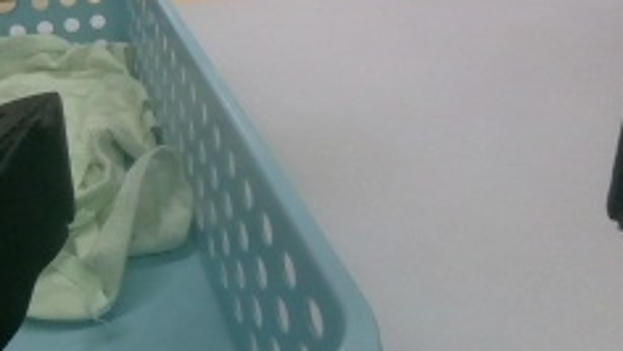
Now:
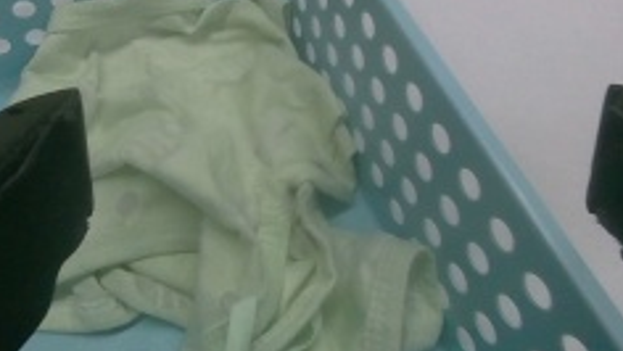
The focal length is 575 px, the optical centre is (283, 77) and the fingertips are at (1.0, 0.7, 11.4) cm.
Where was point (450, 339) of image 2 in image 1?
[203, 247]
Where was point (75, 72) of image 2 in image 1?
out of view
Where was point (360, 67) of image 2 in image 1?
[167, 85]
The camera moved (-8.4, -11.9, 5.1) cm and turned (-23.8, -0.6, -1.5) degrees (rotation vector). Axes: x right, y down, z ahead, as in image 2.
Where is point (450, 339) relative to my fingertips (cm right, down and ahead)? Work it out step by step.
Same point in image 1: (203, 247)
Lens distortion: small
Without the rotation = (203, 247) rotated by (23.8, 0.6, 1.5) degrees = (211, 1)
Parallax in y = 1 - 339 = -338 px
Pixels from centre = 1 - 77 = -76 px
Depth = (focal length × move down - pixels from centre × move ahead) / parallax = (575 × (-11.9) - (-76) × 5.1) / (-338) = (-6842.5 - (-387.6)) / (-338) = -6454.9 / (-338) = 19.1 cm
Right of the camera = (x - centre x) × depth / focal length = (450 - 283) × 19.1 / 575 = 5.5 cm
Down from the camera = (y - centre y) × depth / focal length = (339 - 77) × 19.1 / 575 = 8.7 cm
From the fingertips = (right, down, depth) - fingertips = (5.5, 8.7, 19.1) - (1.0, 0.7, 11.4) = (4.5, 8.0, 7.7) cm
Would closing now pinch that exact spot? no
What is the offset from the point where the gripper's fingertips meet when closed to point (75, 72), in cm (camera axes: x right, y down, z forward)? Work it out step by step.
Same point in image 1: out of view, so can't triangulate
Depth ≈ 22.7 cm
Right of the camera = (x - centre x) × depth / focal length = (75 - 283) × 22.7 / 575 = -8.2 cm
Down from the camera = (y - centre y) × depth / focal length = (72 - 77) × 22.7 / 575 = -0.2 cm
From the fingertips = (right, down, depth) - fingertips = (-8.2, -0.2, 22.7) - (1.0, 0.7, 11.4) = (-9.2, -0.9, 11.3) cm
Would closing now pinch that exact spot? no
